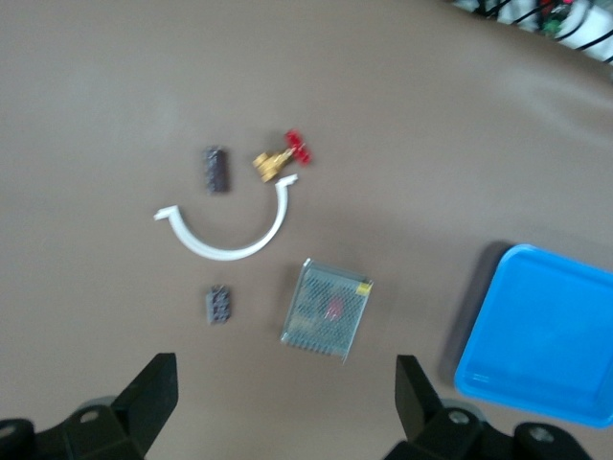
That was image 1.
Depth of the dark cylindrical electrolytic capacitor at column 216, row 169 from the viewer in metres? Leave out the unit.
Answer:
0.516
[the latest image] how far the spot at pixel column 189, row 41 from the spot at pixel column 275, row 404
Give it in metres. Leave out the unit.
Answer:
0.558
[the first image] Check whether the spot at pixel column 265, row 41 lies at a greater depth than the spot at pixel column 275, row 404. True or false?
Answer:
false
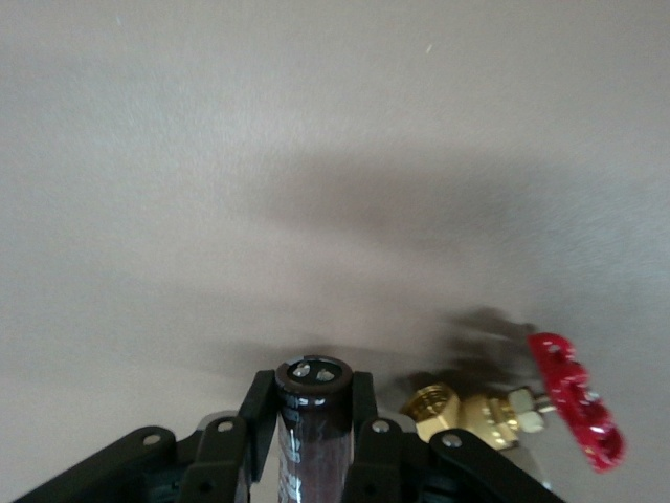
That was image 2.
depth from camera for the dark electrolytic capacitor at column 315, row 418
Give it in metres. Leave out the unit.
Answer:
0.140
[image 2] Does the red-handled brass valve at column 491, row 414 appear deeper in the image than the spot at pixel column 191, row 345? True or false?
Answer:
false
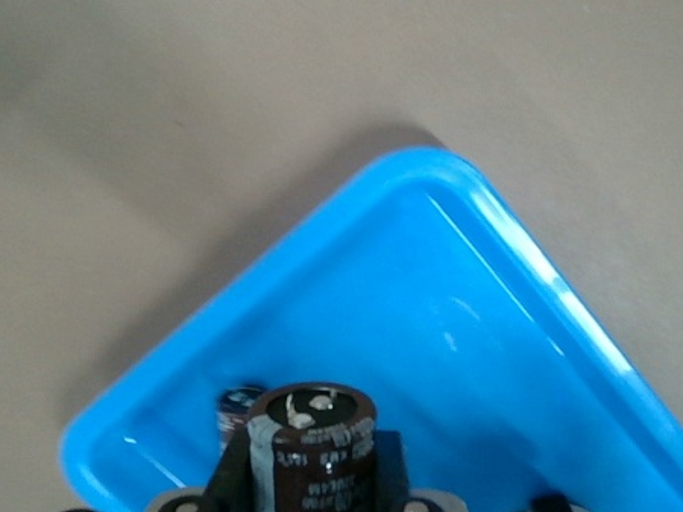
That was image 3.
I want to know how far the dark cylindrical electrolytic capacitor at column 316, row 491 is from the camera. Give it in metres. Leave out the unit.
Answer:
0.126
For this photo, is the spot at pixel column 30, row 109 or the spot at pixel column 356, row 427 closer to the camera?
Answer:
spot at pixel column 356, row 427
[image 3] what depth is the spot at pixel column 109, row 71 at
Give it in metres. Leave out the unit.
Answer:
0.273
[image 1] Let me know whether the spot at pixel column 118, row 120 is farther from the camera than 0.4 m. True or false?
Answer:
true
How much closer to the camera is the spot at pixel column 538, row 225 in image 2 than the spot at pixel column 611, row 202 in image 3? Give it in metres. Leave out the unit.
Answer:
0.123
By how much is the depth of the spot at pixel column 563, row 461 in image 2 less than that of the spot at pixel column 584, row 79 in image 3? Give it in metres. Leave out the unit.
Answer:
0.086
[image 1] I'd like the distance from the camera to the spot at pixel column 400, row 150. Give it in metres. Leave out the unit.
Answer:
0.558
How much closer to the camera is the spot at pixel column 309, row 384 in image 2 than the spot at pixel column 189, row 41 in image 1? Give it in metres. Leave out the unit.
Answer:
0.353
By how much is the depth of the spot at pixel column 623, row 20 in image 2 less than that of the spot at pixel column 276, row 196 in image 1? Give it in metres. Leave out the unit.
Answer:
0.395
